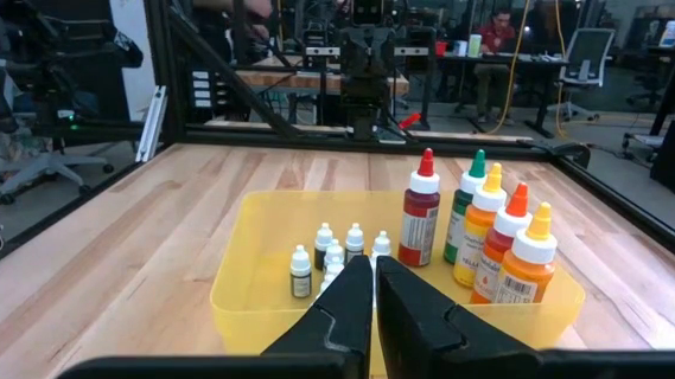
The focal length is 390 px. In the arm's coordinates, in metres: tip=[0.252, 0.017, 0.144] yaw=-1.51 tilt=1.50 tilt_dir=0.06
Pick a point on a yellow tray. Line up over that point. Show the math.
Yellow tray: at (282, 214)
Where the gripper would land: below the image
Offset right in the image ≈ -0.072 m
Offset up in the image ≈ 0.269 m
Image right, in the arm's axes = (cos(yaw), sin(yaw)) = (cos(-1.51), sin(-1.51)) = (0.061, -0.998)
Image up, in the arm's axes = (-sin(yaw), cos(yaw)) = (0.998, 0.061)
Move = offset right × image right + offset up × image up = -0.072 × (0.061, -0.998) + 0.269 × (0.998, 0.061) = (0.264, 0.088) m
Goal = tip + move = (0.252, 0.017) + (0.264, 0.088) = (0.516, 0.105) m
Length of the move = √(0.264² + 0.088²) = 0.278 m
Lined up before moving (within 0.02 m)? 0.278 ≥ 0.02, so no
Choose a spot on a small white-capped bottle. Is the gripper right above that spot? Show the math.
Small white-capped bottle: at (301, 264)
Where the gripper would land: below the image
Offset right in the image ≈ -0.046 m
Offset up in the image ≈ 0.196 m
Image right, in the arm's axes = (cos(yaw), sin(yaw)) = (cos(-1.51), sin(-1.51)) = (0.061, -0.998)
Image up, in the arm's axes = (-sin(yaw), cos(yaw)) = (0.998, 0.061)
Move = offset right × image right + offset up × image up = -0.046 × (0.061, -0.998) + 0.196 × (0.998, 0.061) = (0.193, 0.058) m
Goal = tip + move = (0.252, 0.017) + (0.193, 0.058) = (0.445, 0.075) m
Length of the move = √(0.193² + 0.058²) = 0.202 m
Lined up (within 0.02 m)? 0.202 ≥ 0.02, so no
